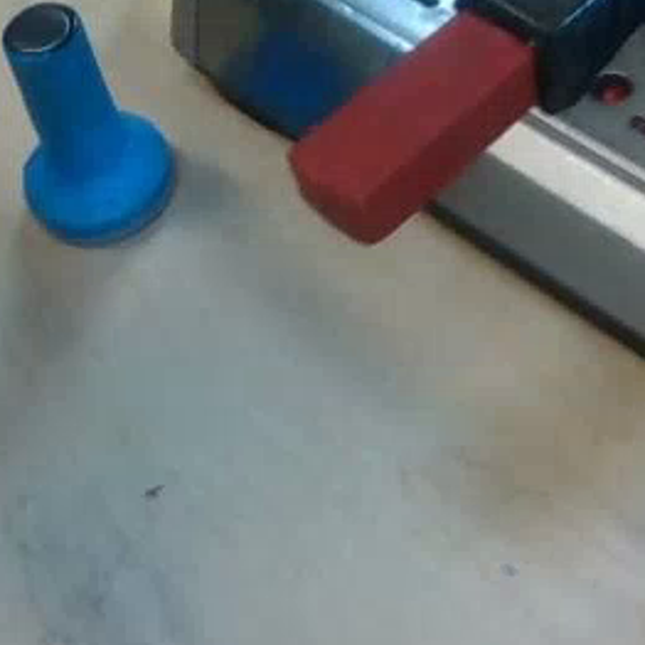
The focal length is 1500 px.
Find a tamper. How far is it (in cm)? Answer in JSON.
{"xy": [87, 129], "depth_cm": 47.1}
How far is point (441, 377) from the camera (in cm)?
43.5
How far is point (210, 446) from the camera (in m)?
0.44
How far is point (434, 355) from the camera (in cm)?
44.0
